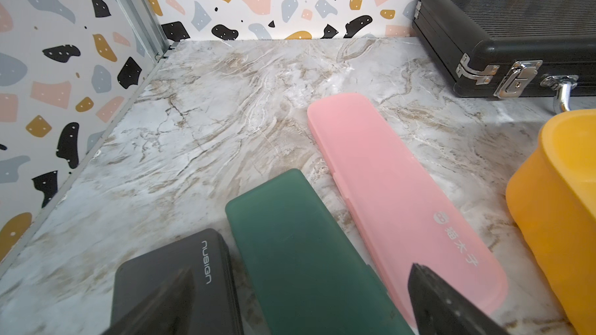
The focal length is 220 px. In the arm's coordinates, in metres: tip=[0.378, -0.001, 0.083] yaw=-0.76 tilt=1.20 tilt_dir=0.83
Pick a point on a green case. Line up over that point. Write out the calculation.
Green case: pixel (321, 294)
Going straight down, the gripper lands at: (305, 303)
Error right in the picture ≈ 0.010 m
Error up in the picture ≈ 0.004 m
Picture right, in the arm's axes = (cos(yaw), sin(yaw)) = (cos(-0.76), sin(-0.76)) = (0.725, -0.689)
Picture up, in the arm's axes = (-sin(yaw), cos(yaw)) = (0.689, 0.725)
Move = error right × picture right + error up × picture up = 0.010 × (0.725, -0.689) + 0.004 × (0.689, 0.725) = (0.010, -0.004) m
New position = tip + move = (0.378, -0.001) + (0.010, -0.004) = (0.388, -0.005) m
Length of the move = √(0.010² + (-0.004)²) = 0.011 m
Already lined up (within 0.02 m)? 0.011 < 0.02, so yes
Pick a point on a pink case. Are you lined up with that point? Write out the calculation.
Pink case: pixel (412, 225)
Going straight down, the gripper lands at: (305, 303)
Error right in the picture ≈ 0.083 m
Error up in the picture ≈ 0.050 m
Picture right, in the arm's axes = (cos(yaw), sin(yaw)) = (cos(-0.76), sin(-0.76)) = (0.725, -0.689)
Picture up, in the arm's axes = (-sin(yaw), cos(yaw)) = (0.689, 0.725)
Move = error right × picture right + error up × picture up = 0.083 × (0.725, -0.689) + 0.050 × (0.689, 0.725) = (0.095, -0.021) m
New position = tip + move = (0.378, -0.001) + (0.095, -0.021) = (0.473, -0.022) m
Length of the move = √(0.095² + (-0.021)²) = 0.097 m
Lined up (within 0.02 m)? 0.097 ≥ 0.02, so no
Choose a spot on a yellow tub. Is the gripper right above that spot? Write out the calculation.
Yellow tub: pixel (563, 193)
Going straight down, the gripper lands at: (305, 303)
Error right in the picture ≈ 0.156 m
Error up in the picture ≈ 0.045 m
Picture right, in the arm's axes = (cos(yaw), sin(yaw)) = (cos(-0.76), sin(-0.76)) = (0.725, -0.689)
Picture up, in the arm's axes = (-sin(yaw), cos(yaw)) = (0.689, 0.725)
Move = error right × picture right + error up × picture up = 0.156 × (0.725, -0.689) + 0.045 × (0.689, 0.725) = (0.144, -0.075) m
New position = tip + move = (0.378, -0.001) + (0.144, -0.075) = (0.522, -0.076) m
Length of the move = √(0.144² + (-0.075)²) = 0.162 m
Lined up (within 0.02 m)? 0.162 ≥ 0.02, so no
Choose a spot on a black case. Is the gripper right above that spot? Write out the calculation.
Black case: pixel (548, 24)
Going straight down, the gripper lands at: (305, 303)
Error right in the picture ≈ 0.274 m
Error up in the picture ≈ 0.238 m
Picture right, in the arm's axes = (cos(yaw), sin(yaw)) = (cos(-0.76), sin(-0.76)) = (0.725, -0.689)
Picture up, in the arm's axes = (-sin(yaw), cos(yaw)) = (0.689, 0.725)
Move = error right × picture right + error up × picture up = 0.274 × (0.725, -0.689) + 0.238 × (0.689, 0.725) = (0.363, -0.016) m
New position = tip + move = (0.378, -0.001) + (0.363, -0.016) = (0.741, -0.017) m
Length of the move = √(0.363² + (-0.016)²) = 0.363 m
Lined up (within 0.02 m)? 0.363 ≥ 0.02, so no
